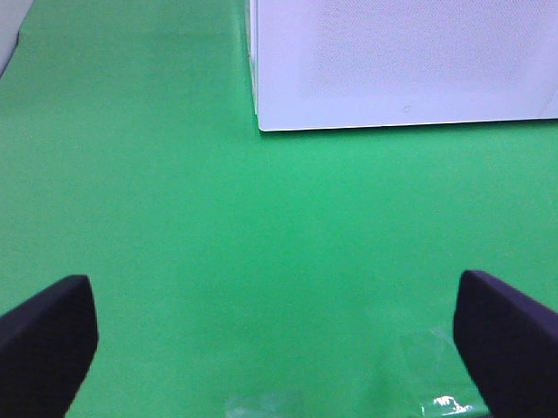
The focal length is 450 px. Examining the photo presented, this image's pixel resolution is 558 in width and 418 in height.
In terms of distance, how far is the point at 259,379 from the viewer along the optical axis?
0.36 metres

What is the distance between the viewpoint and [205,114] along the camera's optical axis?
1.883 feet

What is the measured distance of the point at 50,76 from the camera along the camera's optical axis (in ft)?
2.04

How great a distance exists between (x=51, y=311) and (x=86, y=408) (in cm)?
29.0

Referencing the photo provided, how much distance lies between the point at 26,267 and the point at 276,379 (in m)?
0.25

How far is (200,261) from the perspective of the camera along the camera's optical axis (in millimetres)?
428

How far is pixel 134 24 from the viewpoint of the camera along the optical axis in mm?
723

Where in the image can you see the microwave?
(406, 59)

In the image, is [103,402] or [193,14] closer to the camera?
[103,402]

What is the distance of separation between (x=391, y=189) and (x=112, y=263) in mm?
298

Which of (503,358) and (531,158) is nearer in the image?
(503,358)

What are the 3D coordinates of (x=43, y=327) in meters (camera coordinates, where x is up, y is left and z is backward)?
(-0.025, 0.049, -0.096)

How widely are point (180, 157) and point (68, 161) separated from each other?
125 millimetres

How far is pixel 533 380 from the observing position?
9.2cm

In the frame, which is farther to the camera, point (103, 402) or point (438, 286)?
point (438, 286)

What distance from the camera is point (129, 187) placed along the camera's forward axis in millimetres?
489

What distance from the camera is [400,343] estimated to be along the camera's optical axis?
1.243ft

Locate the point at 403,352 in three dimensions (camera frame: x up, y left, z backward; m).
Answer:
(-0.117, -0.101, -0.374)
